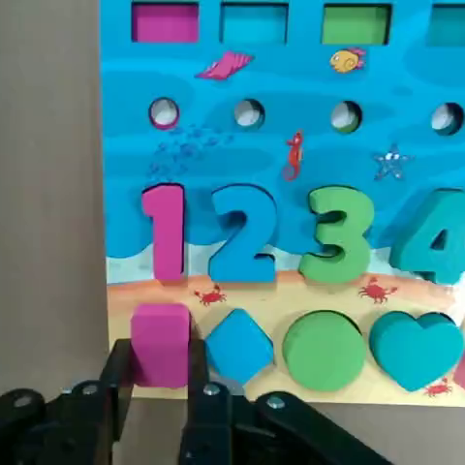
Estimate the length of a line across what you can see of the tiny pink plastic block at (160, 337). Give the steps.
True size: about 3.3 cm
Opposite edges: (160, 303), (160, 387)
Size in pixels = 387 - 303 = 84 px
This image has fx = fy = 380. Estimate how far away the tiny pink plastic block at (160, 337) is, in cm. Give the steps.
Depth = focal length * true size / size in pixels = 380 * 3.3 / 84 = 14.9 cm
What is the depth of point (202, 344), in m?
0.14
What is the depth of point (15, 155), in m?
0.15
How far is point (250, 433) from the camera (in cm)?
9.8
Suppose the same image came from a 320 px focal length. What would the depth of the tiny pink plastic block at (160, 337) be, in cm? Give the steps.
Depth = focal length * true size / size in pixels = 320 * 3.3 / 84 = 12.6 cm
